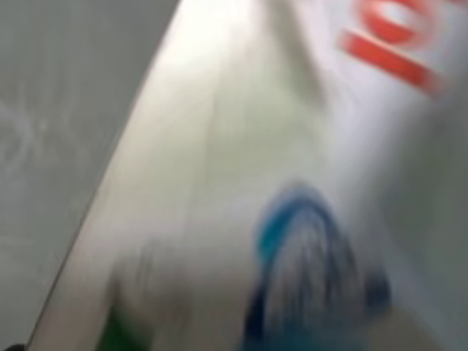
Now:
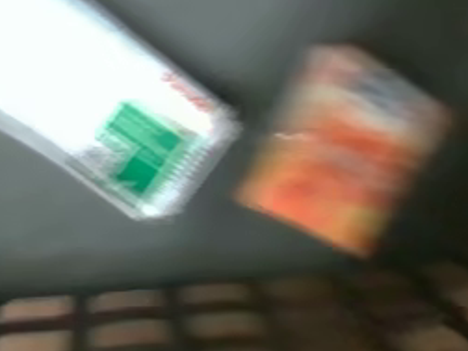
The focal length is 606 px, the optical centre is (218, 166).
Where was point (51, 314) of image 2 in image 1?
out of view
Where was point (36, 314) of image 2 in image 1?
out of view
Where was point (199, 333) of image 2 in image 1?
out of view
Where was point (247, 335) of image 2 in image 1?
out of view
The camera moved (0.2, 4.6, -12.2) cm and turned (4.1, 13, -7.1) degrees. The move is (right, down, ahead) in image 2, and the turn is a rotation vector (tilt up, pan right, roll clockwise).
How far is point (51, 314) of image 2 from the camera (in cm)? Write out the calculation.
In image 1: out of view, so can't triangulate
Estimated depth ≈ 23.6 cm
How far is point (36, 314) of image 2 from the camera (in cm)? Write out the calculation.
In image 1: out of view, so can't triangulate
Estimated depth ≈ 23.5 cm
